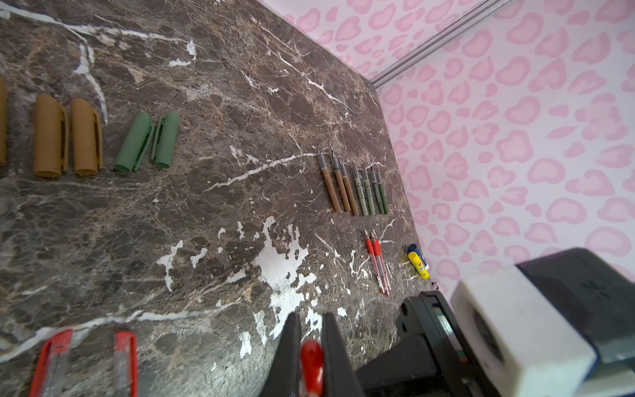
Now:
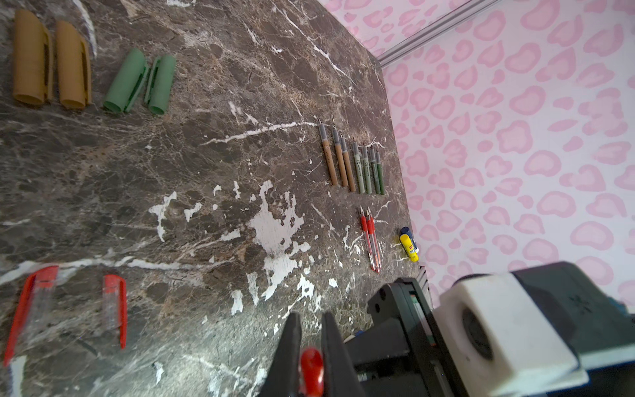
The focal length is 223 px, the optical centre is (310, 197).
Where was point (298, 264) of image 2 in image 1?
[305, 297]
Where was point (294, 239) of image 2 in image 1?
[299, 272]
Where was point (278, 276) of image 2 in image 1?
[285, 311]
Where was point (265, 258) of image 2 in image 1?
[271, 295]
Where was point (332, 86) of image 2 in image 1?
[328, 115]
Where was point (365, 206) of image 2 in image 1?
[369, 228]
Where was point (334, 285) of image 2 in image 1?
[343, 314]
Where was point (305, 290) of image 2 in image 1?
[313, 323]
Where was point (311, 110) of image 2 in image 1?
[309, 142]
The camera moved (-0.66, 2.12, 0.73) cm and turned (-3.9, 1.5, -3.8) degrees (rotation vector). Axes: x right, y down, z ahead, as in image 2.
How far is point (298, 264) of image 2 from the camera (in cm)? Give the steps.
Match in image 1: (305, 297)
Lens distortion: small, but non-square pixels can throw off triangulation
Estimated depth: about 31.9 cm
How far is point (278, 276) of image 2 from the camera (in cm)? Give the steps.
Match in image 1: (285, 311)
Lens distortion: small, but non-square pixels can throw off triangulation
Estimated depth: about 28.8 cm
